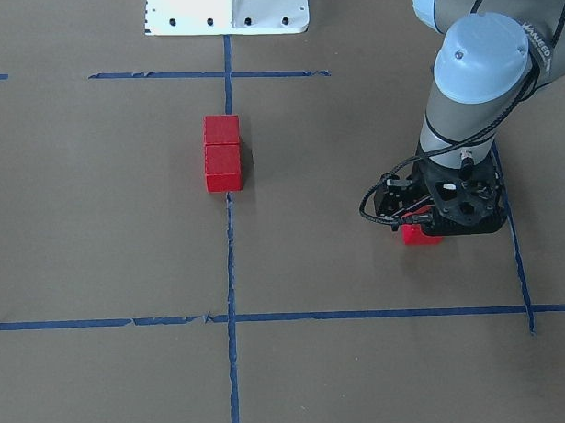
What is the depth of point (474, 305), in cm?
85.6
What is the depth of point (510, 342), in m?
0.841
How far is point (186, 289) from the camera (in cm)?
84.9
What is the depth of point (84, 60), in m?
1.002
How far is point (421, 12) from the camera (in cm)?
73.9
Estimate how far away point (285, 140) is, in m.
0.952
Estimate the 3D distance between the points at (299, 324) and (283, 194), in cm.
19.5
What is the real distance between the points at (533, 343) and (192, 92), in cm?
61.1
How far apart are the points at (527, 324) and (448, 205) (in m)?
0.287
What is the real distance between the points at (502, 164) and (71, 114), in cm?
65.4
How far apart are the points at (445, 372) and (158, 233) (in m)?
0.426
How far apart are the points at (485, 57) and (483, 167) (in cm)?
15.5
